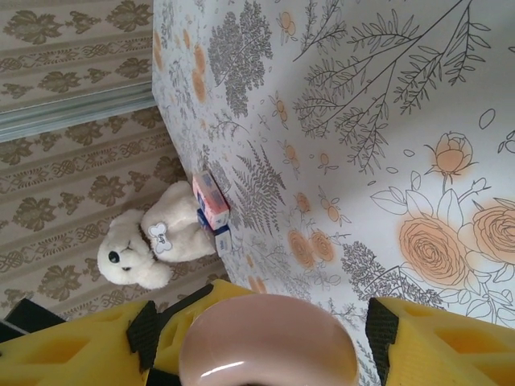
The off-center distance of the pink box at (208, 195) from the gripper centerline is 74 mm left.
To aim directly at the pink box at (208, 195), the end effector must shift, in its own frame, down.
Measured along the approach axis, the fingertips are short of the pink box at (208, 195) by 343 mm.
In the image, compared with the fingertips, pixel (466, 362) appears lower.
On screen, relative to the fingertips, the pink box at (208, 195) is higher.
